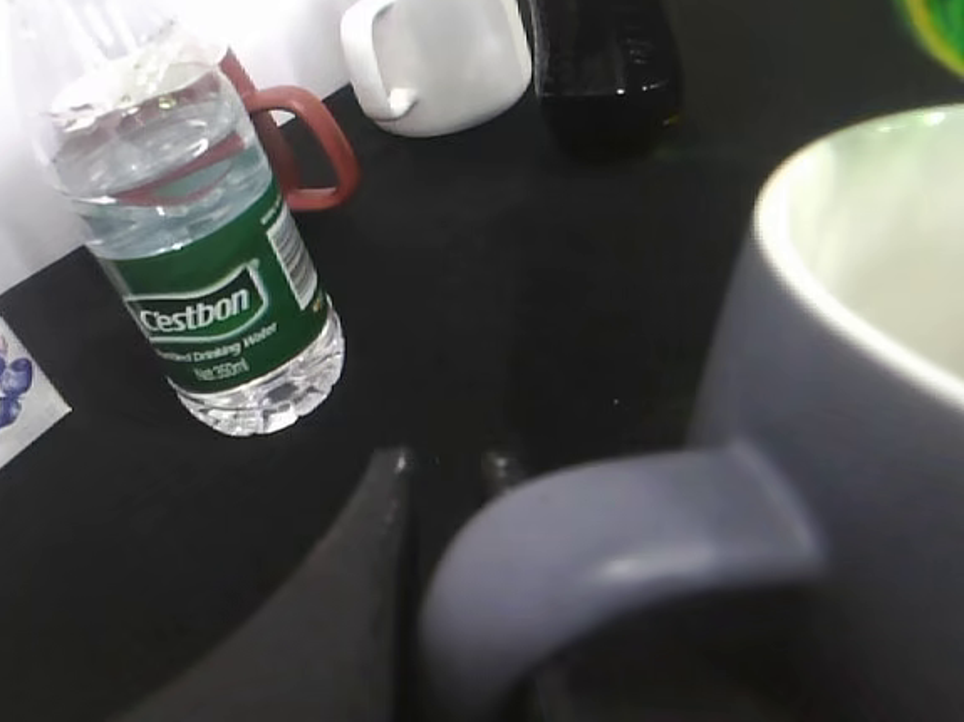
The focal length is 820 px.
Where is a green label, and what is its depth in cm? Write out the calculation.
Pixel: (232, 304)
Edge pixels: (146, 336), (307, 258)
Apparent span = √((307 - 146)² + (336 - 258)²) = 179 px
True span ≈ 5.3 cm
Depth = focal length · true span / apparent span = 820 · 5.3 / 179 = 24.3 cm
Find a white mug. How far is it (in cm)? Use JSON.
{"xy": [433, 30], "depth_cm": 38.6}
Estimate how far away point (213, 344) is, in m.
0.245
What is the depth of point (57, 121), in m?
0.215
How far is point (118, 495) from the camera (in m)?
0.266
